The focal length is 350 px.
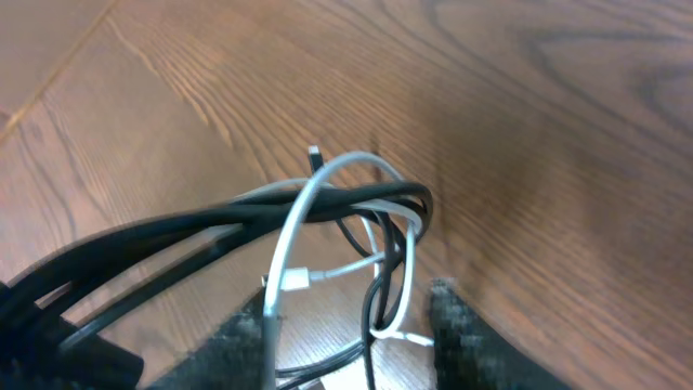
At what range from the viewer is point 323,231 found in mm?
324

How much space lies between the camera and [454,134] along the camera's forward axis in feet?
0.994

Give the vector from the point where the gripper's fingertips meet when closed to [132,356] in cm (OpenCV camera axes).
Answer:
(-6.0, 1.2, 0.5)

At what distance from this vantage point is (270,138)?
1.276 feet

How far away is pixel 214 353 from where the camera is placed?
63 millimetres

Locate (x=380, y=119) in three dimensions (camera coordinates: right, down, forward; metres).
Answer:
(0.036, -0.071, 0.339)

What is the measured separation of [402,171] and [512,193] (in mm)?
91

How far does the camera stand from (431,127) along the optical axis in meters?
0.314

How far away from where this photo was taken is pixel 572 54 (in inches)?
11.21

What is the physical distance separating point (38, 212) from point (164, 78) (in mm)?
287

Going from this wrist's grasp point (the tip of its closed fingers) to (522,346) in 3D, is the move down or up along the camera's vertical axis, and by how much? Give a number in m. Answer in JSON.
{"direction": "down", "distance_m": 0.068}

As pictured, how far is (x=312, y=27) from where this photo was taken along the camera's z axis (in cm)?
42.1

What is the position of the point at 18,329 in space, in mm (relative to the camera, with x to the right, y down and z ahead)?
(-76, 32, 82)

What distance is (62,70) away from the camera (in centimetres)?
66.7

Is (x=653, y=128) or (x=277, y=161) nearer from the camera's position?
(x=653, y=128)

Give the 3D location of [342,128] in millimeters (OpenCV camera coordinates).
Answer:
(-1, -65, 353)

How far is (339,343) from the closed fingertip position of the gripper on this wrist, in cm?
20.9

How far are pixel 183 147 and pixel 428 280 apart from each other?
13.49 inches

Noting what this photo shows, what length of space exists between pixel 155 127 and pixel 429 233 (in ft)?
1.328

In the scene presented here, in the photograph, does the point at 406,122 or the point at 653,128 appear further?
the point at 406,122

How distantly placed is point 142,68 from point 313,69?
32.7 centimetres

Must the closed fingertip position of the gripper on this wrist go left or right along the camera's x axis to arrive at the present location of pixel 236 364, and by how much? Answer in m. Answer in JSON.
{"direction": "left", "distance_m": 0.020}

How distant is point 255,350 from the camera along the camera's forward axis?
7.8cm

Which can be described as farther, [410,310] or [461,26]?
[461,26]

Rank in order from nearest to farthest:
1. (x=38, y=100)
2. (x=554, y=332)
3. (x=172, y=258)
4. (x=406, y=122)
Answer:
(x=554, y=332) < (x=406, y=122) < (x=172, y=258) < (x=38, y=100)

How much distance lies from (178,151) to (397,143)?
288 mm

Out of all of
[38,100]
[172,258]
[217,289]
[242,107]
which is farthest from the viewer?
[38,100]
